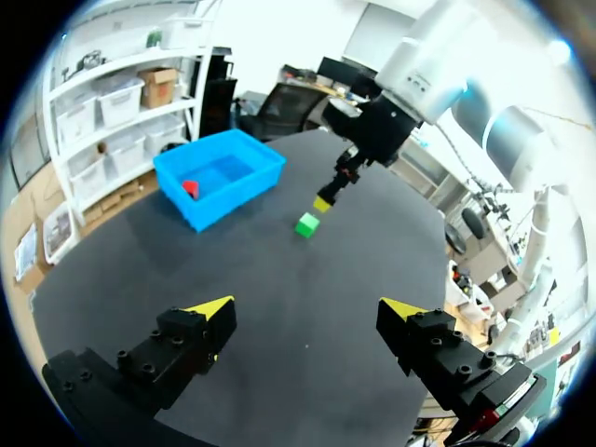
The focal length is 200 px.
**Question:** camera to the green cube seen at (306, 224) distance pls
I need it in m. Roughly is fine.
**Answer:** Approximately 0.36 metres.

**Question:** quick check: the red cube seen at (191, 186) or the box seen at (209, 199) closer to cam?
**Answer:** the box

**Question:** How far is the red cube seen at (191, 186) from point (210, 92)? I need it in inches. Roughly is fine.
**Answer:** I get 57 inches.

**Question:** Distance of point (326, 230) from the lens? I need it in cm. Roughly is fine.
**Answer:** The camera is 41 centimetres from point (326, 230).

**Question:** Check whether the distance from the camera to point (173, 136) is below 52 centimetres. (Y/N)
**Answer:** N

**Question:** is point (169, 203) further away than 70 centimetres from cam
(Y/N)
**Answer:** N

